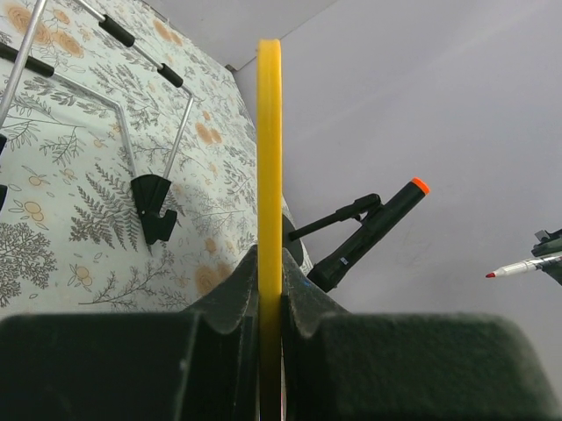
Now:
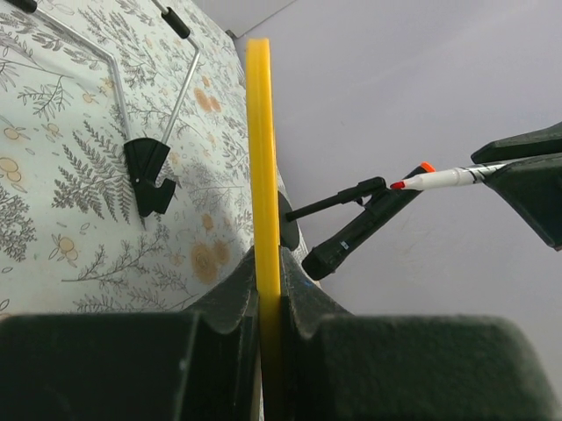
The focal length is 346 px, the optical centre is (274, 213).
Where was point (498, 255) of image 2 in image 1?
[500, 262]
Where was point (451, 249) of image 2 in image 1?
[454, 259]
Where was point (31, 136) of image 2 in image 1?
[51, 181]
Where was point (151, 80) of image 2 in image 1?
[155, 120]
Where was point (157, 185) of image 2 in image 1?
[161, 215]
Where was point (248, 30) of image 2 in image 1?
[247, 63]
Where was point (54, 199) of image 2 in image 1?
[71, 234]
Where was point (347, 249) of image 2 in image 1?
[346, 265]
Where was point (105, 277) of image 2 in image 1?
[117, 300]
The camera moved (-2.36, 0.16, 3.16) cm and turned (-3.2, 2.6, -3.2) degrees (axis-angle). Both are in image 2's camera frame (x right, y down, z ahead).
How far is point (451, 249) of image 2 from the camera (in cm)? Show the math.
Match in image 1: (454, 259)
Lens distortion: small
Without the rotation = (454, 259) rotated by (3.2, -2.6, 3.2) degrees = (431, 248)
Parallax in x = 431 - 451 = -20 px
Pixels from centre = 431 - 274 = 157 px
Depth = (focal length * move right - pixels from centre * move ahead) / parallax = (346 * (-2.36) - 157 * 3.16) / (-20) = (-816.56 - 496.12) / (-20) = -1312.68 / (-20) = 65.6 cm
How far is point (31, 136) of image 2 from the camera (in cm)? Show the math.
Match in image 1: (51, 181)
Lens distortion: small
Without the rotation = (51, 181) rotated by (3.2, -2.6, 3.2) degrees = (29, 147)
Parallax in y = 147 - 136 = 11 px
Pixels from centre = 147 - 213 = -66 px
Depth = (focal length * move down - pixels from centre * move ahead) / parallax = (346 * 0.16 - (-66) * 3.16) / 11 = (55.36 - (-208.56)) / 11 = 263.92 / 11 = 24.0 cm
